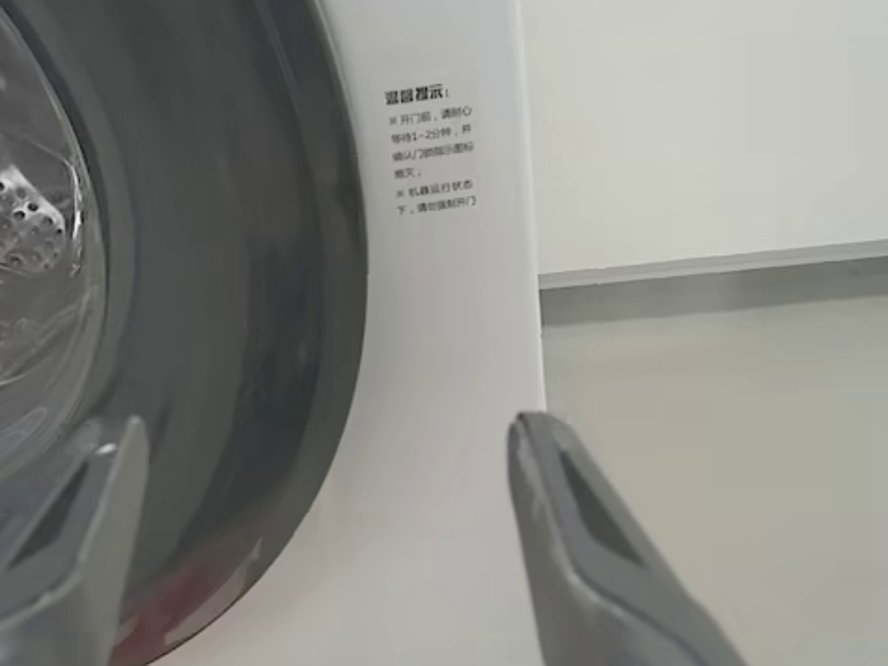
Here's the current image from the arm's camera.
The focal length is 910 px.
Prompt: Work out how long the small label at x=428, y=122 is.
1: 0.048 m
2: 0.023 m
Response: 1

Prompt: Could you tell me the width of the small label at x=428, y=122?
1: 0.034 m
2: 0.048 m
Response: 1

